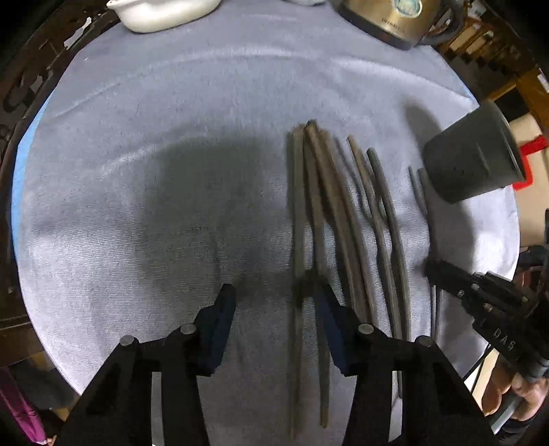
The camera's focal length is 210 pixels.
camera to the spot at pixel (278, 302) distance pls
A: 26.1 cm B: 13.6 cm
B
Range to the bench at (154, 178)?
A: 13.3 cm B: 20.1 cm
A
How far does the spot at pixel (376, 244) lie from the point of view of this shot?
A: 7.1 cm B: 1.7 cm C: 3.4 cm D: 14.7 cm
D
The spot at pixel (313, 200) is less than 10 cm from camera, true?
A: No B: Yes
A
